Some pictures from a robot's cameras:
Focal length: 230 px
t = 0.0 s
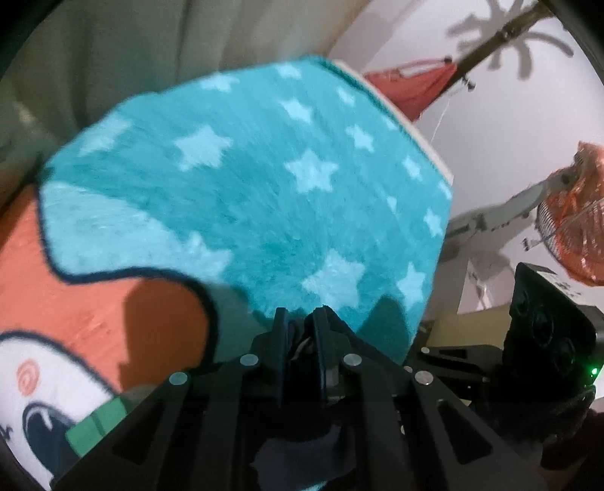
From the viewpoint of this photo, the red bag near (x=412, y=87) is 47.0 centimeters away.
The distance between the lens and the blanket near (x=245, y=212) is 18.1 centimeters.
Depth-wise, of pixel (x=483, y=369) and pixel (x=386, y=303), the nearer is pixel (x=483, y=369).
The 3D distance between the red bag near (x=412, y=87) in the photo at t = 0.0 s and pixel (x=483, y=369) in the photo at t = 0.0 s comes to 68.3 centimeters.
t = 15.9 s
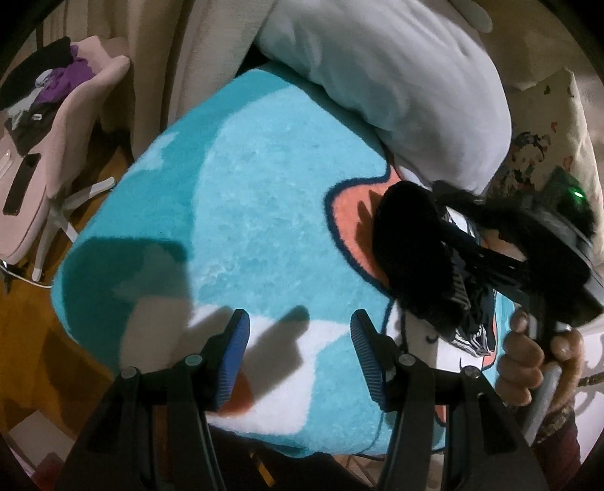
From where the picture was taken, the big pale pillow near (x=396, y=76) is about 14.9 centimeters away.
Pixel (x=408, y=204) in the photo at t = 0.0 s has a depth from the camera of 28.8 centimeters.
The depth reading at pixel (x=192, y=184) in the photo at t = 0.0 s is 16.7 centimeters.
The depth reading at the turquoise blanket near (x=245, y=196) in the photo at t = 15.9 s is 14.6 centimeters.
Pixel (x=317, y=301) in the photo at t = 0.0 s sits 18.1 centimeters from the camera.
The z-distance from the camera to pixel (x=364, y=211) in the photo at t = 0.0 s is 23.8 centimeters.
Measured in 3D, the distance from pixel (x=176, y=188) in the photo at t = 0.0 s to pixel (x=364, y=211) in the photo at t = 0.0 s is 18.3 centimeters.
